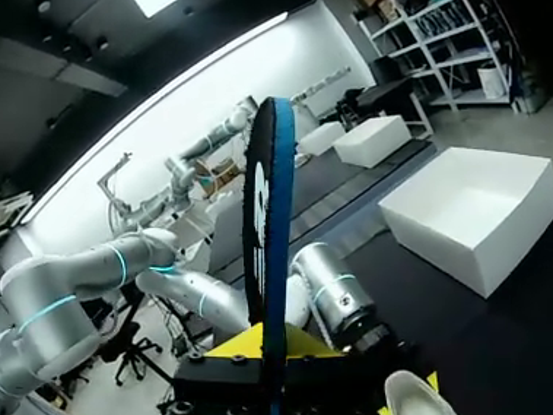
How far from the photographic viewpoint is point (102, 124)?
4.264m

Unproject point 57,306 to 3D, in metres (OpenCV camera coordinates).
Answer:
(-0.330, 0.147, 0.359)

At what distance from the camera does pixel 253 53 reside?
173.05 inches

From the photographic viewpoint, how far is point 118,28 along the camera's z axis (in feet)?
9.933

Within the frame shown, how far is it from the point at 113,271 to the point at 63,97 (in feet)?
15.445

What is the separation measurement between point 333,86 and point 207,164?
2293 millimetres

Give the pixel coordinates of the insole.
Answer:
(269, 290)

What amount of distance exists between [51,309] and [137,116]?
15.218ft

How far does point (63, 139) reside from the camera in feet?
13.698

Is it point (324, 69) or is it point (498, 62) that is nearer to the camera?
point (498, 62)

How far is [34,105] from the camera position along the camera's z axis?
3.204 meters

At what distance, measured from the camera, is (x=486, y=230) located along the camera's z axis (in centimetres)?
62.3

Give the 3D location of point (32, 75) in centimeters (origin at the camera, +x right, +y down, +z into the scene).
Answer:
(-301.3, -165.2, 263.8)

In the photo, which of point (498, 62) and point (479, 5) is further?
point (498, 62)

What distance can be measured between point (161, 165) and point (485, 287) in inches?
183.47

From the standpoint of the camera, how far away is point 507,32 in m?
2.097

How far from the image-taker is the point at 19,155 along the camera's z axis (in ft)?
12.696

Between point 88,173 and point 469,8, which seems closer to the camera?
point 469,8
